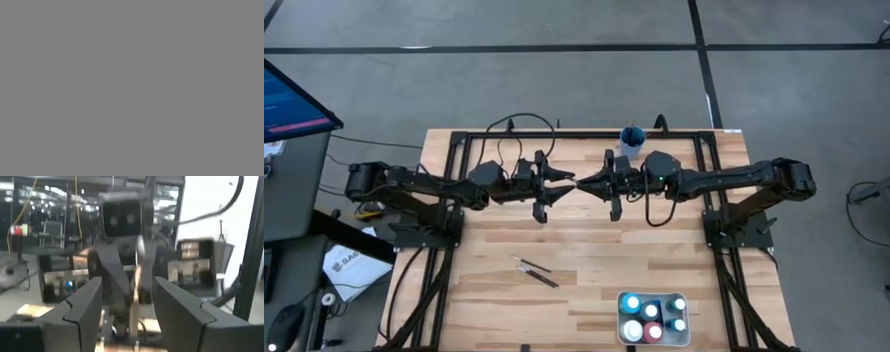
Q1. Homework: given the wrist camera view, must the robot's hand move up or down to point directly at the thin brush @ (137, 292)?
A1. down

Q2. What is the lateral distance, with direction, from the gripper tips to the thin brush @ (137, 292)? (Unit: metres)
A2. 0.006 to the right

Q3. How far does the TCP still need to travel forward to reach the level of the thin brush @ (137, 292)? (Unit: metres)
A3. 0.013

